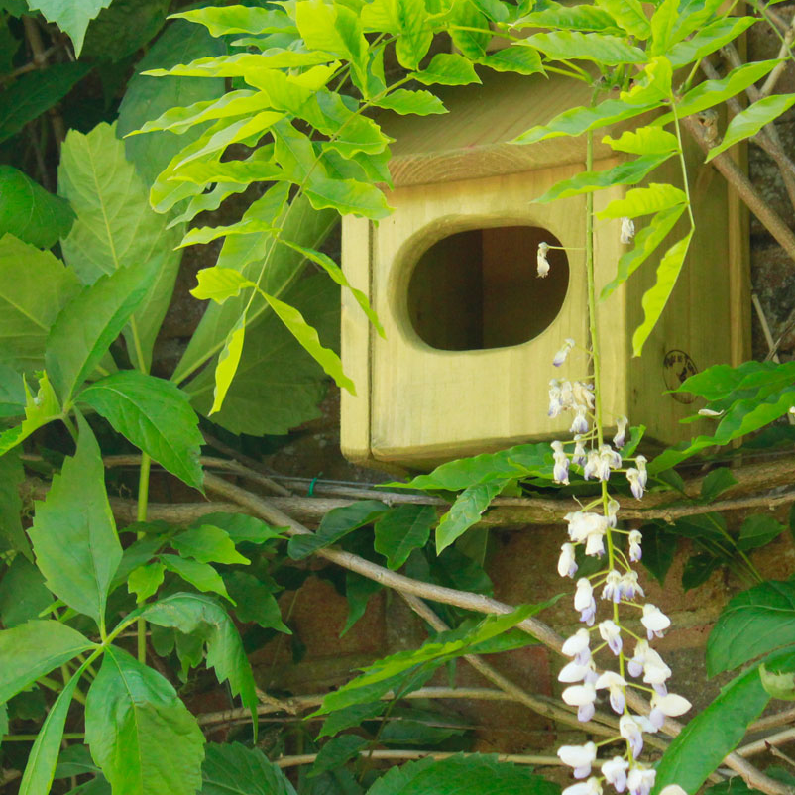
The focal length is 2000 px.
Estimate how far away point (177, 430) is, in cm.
125.5
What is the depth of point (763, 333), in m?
1.451
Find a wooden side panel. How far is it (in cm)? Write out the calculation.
Position in the image: (355, 338)
Edges: (355, 217), (357, 461)
Size in the image = √((357 − 355)² + (461 − 217)²) = 244 px
Actual size ≈ 16.3 cm
Distance = focal length × actual size / size in the image = 2000 × 16.3 / 244 = 133.6 cm
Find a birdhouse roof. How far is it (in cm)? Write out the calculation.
Position in the image: (487, 130)
Edges: (392, 154), (588, 102)
Size in the image = √((588 − 392)² + (154 − 102)²) = 203 px
Actual size ≈ 13.3 cm
Distance = focal length × actual size / size in the image = 2000 × 13.3 / 203 = 131.0 cm
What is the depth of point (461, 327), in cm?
147.8
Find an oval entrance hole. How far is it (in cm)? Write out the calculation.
Position in the image: (485, 289)
Edges: (409, 309), (566, 266)
Size in the image = √((566 − 409)² + (309 − 266)²) = 163 px
Actual size ≈ 12.2 cm
Distance = focal length × actual size / size in the image = 2000 × 12.2 / 163 = 149.7 cm
